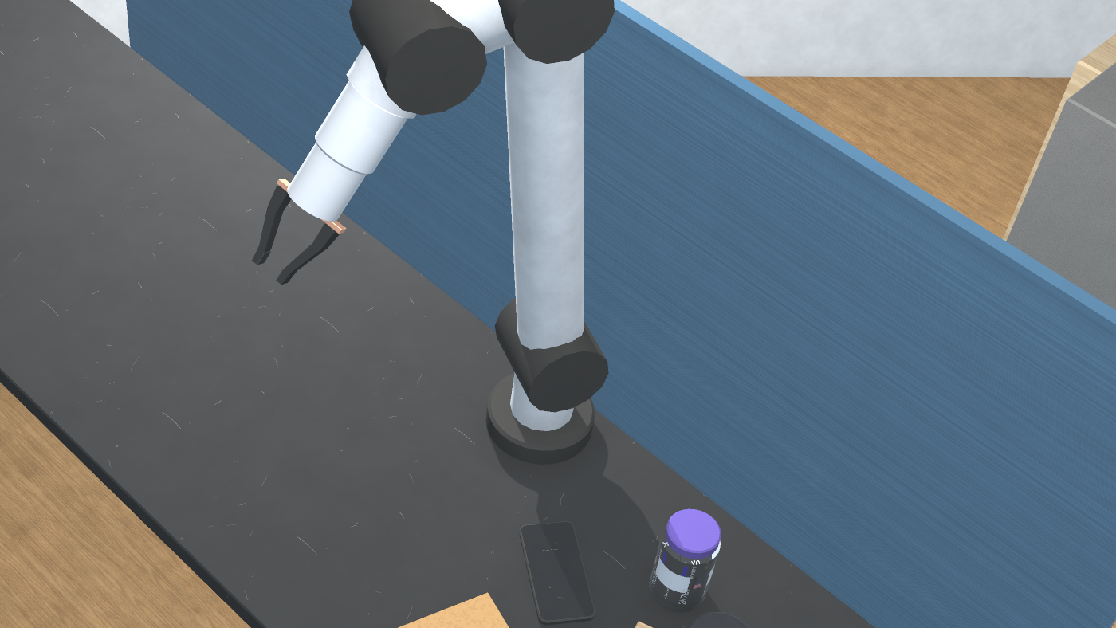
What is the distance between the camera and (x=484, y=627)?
1.821 m

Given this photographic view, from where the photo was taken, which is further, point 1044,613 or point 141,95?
point 141,95

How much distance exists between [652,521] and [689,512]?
0.478 ft

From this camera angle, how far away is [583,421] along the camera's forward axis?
2053mm

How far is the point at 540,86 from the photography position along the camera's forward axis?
1620mm

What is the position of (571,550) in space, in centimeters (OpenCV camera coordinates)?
(1.7, 28.6, 194.2)

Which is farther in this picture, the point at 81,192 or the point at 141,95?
the point at 141,95

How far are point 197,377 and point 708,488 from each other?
2.474 feet

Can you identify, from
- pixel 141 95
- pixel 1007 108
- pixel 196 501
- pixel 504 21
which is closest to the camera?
pixel 504 21

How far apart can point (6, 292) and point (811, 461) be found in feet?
3.607

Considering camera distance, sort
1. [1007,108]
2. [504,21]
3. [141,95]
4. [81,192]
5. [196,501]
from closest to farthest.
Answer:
[504,21], [196,501], [81,192], [141,95], [1007,108]

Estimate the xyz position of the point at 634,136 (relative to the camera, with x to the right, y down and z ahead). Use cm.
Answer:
(10.0, -23.1, 209.0)

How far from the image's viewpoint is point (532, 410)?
2.011 metres

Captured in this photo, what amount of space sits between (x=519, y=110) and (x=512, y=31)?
135 millimetres

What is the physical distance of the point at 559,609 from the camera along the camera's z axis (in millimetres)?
1879

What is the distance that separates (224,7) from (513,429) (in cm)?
102.3

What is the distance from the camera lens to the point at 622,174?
2.143 metres

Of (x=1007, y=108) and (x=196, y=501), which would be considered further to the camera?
(x=1007, y=108)

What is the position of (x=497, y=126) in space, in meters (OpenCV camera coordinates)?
(-0.086, -0.267, 2.283)

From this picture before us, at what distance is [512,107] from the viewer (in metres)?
1.665

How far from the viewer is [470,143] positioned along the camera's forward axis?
2.347m

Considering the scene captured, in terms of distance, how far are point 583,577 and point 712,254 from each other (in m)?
0.463

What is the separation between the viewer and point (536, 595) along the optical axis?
1.889 metres
